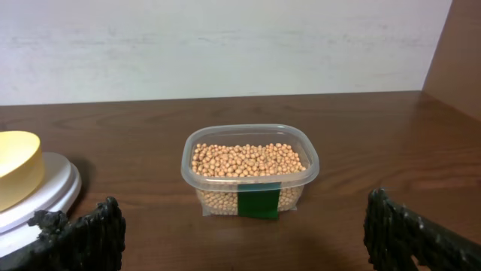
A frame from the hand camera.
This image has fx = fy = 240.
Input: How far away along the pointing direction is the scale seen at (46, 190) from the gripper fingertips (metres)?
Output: Approximately 0.159 m.
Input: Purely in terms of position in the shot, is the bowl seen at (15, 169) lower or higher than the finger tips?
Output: Higher.
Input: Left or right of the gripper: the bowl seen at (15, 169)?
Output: Left.
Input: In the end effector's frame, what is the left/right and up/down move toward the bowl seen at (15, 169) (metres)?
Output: 0.232 m left and 0.066 m down.
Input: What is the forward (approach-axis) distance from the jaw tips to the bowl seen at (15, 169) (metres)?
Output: Approximately 0.139 m.
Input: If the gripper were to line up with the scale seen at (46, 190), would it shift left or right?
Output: Left.
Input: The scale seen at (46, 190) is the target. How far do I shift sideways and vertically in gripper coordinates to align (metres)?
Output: 0.229 m left and 0.109 m down.
